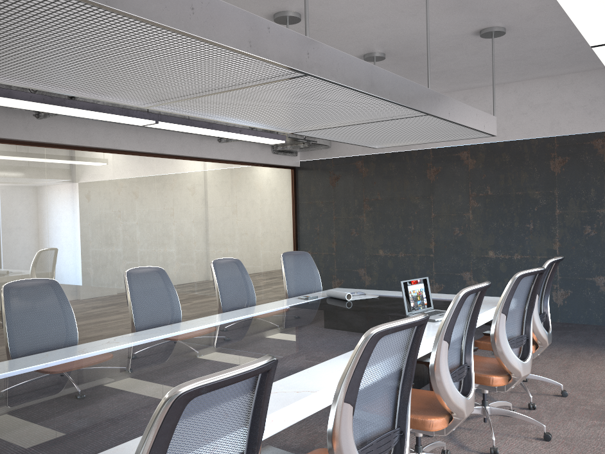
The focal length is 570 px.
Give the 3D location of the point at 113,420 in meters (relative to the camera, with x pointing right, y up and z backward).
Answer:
(-0.75, -0.77, -2.27)

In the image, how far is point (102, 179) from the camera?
7.04 m

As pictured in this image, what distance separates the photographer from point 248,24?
8.65 ft

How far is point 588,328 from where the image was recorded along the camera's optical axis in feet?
23.9

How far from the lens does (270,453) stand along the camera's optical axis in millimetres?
2148

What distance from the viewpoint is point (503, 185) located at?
26.7ft

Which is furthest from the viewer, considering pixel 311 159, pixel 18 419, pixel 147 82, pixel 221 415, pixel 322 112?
pixel 311 159

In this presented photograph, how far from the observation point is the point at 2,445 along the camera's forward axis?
2045 mm

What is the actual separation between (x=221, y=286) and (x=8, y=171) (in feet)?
9.21

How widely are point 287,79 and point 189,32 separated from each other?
0.90 metres

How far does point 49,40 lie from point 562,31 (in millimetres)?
5127

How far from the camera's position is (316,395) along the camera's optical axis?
2.53 m

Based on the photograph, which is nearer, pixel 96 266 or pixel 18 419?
pixel 18 419

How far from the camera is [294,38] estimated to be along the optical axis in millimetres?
2928

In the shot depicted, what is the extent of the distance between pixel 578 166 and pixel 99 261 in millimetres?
6309

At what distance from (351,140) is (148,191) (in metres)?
3.09

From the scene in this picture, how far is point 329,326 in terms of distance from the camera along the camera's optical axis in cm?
406

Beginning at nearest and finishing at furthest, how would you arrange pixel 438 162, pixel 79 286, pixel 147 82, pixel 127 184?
pixel 147 82 < pixel 79 286 < pixel 127 184 < pixel 438 162

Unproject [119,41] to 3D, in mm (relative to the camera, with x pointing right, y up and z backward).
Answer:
(-790, 803, -2479)

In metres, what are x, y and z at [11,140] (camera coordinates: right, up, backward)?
(-3.10, 0.91, -6.10)

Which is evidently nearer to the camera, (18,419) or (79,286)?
(18,419)

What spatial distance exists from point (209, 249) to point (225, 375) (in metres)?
7.24

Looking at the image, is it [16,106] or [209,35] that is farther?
[16,106]
